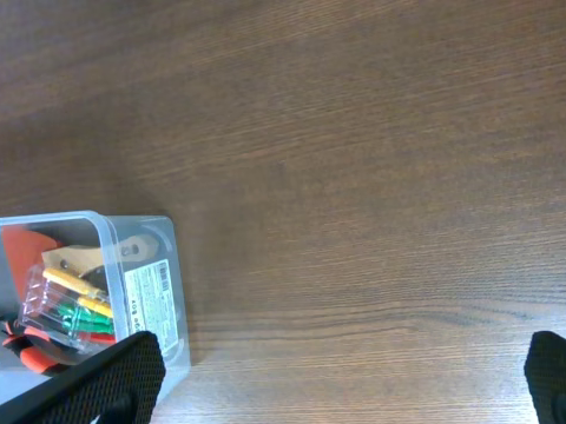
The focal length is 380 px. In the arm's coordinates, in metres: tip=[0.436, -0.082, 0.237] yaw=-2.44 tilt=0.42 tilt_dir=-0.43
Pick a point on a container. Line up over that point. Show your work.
Container: pixel (145, 284)
Where the gripper would land: (394, 237)
Offset right in the picture ≈ -0.203 m
Offset up in the picture ≈ -0.037 m
Picture right, in the arm's axes = (cos(yaw), sin(yaw)) = (cos(-2.44), sin(-2.44)) = (-0.764, -0.645)
Picture up, in the arm's axes = (-sin(yaw), cos(yaw)) = (0.645, -0.764)
Move = offset right × picture right + offset up × picture up = -0.203 × (-0.764, -0.645) + (-0.037) × (0.645, -0.764) = (0.131, 0.159) m
New position = tip + move = (0.436, -0.082) + (0.131, 0.159) = (0.567, 0.077) m
Length of the move = √(0.131² + 0.159²) = 0.206 m
Already lined up (within 0.02 m)? 0.206 ≥ 0.02, so no
